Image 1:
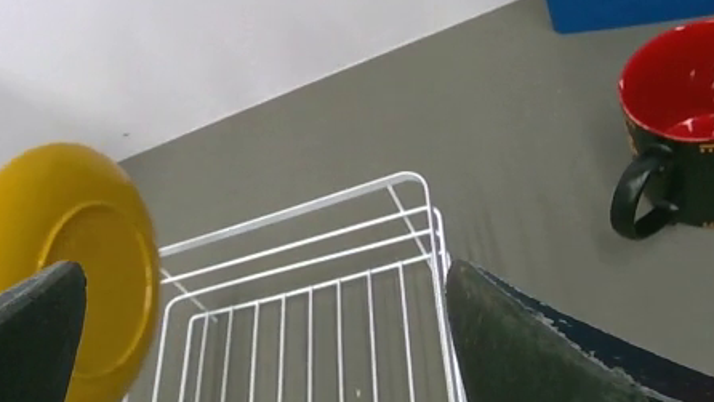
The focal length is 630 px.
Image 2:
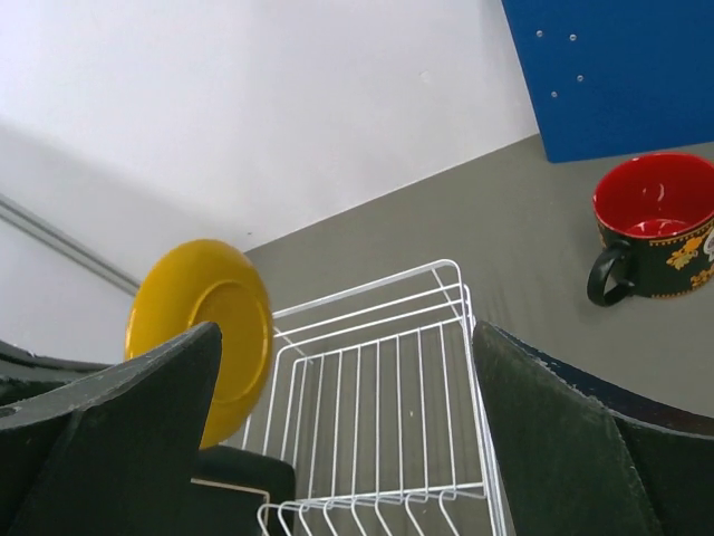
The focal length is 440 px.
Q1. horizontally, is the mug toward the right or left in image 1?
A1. right

